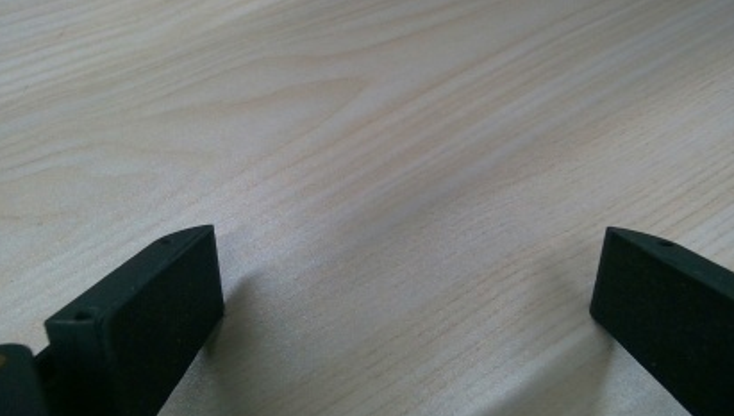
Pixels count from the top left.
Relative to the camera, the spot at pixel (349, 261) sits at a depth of 4.5 inches.
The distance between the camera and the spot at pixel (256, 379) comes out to 3.9 inches.
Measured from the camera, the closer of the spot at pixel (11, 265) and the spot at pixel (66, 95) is the spot at pixel (11, 265).
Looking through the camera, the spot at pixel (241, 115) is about 5.6 inches away.
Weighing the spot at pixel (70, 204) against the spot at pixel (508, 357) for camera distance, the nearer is the spot at pixel (508, 357).
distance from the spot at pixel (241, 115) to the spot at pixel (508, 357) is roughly 4.6 inches
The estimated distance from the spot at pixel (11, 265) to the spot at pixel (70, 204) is 0.9 inches.
